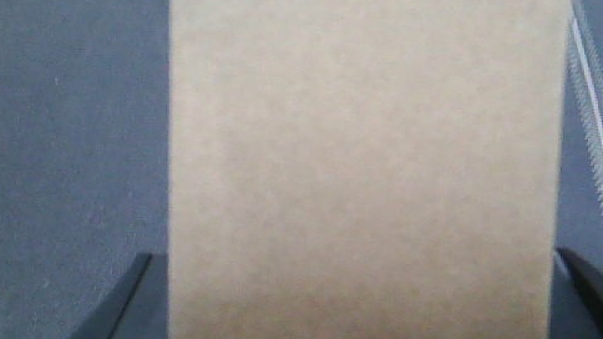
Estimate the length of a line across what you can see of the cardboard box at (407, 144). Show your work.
Real span ≈ 4.8 cm
Opposite edges: (171, 144), (560, 144)
Span in pixels = 560 − 171 = 389 px
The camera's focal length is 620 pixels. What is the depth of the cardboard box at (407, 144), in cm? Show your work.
Depth = focal length × real span ÷ span in pixels = 620 × 4.8 ÷ 389 = 7.7 cm
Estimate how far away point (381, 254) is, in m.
0.075
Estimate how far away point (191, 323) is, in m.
0.076
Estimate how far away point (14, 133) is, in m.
0.435
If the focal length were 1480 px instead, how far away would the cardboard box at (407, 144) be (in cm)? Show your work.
Depth = focal length × real span ÷ span in pixels = 1480 × 4.8 ÷ 389 = 18.3 cm
